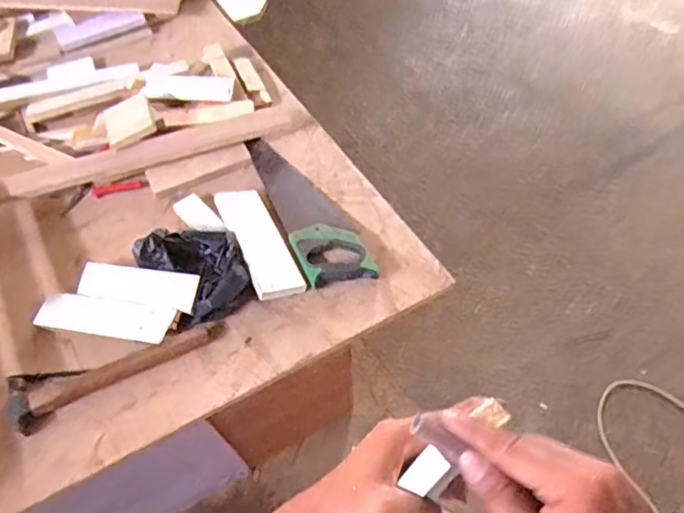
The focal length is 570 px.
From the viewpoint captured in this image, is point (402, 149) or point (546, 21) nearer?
point (402, 149)

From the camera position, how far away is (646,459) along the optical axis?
4.761ft

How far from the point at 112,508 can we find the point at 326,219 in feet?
2.607

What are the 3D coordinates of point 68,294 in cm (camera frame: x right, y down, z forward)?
(-45.0, 6.2, 92.2)

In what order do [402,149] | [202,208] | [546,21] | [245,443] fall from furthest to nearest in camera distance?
[546,21], [402,149], [245,443], [202,208]

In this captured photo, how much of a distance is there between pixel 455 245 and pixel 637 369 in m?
0.619

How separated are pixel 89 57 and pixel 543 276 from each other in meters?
1.401

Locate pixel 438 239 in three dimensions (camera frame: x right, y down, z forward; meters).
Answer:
(0.311, -0.054, 1.876)

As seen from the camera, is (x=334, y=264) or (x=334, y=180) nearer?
(x=334, y=264)

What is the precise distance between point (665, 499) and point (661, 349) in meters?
0.377

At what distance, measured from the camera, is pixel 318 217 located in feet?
3.398

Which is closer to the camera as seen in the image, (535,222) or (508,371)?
(508,371)

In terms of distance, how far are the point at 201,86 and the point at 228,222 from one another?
366 millimetres

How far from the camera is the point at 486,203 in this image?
195.5 centimetres

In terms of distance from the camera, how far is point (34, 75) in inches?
50.37

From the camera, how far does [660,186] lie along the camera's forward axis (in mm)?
1902

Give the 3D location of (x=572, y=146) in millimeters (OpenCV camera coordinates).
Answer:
(806, -387, 2048)

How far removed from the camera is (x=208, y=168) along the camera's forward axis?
1.097 metres

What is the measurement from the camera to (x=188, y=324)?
88.3 centimetres

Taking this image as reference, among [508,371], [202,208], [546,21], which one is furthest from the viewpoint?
[546,21]

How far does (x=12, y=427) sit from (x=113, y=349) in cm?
17.2

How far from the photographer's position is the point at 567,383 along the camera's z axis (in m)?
1.573

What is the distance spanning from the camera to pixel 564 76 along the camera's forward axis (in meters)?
2.186
